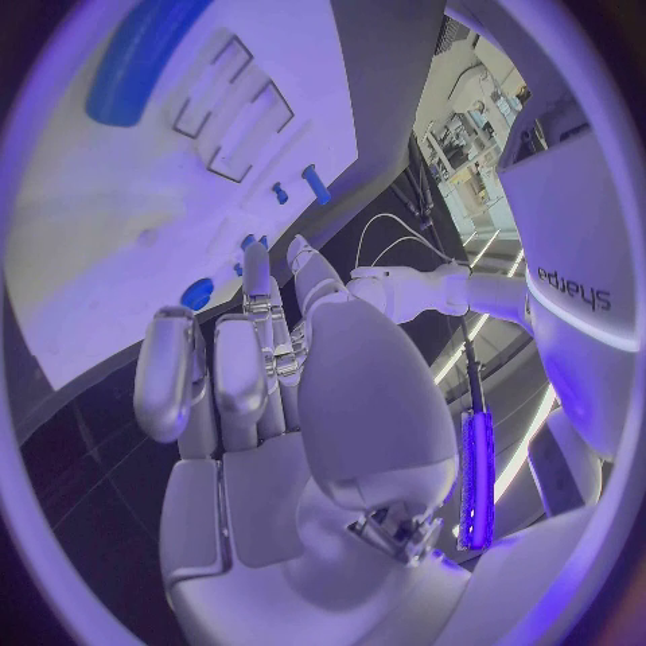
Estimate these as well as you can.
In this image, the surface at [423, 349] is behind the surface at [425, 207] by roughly 45 cm.
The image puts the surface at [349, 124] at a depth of 18 cm.
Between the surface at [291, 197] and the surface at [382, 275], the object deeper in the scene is the surface at [382, 275].
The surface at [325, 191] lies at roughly 21 cm from the camera.
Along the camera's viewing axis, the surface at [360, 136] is 22 cm out.
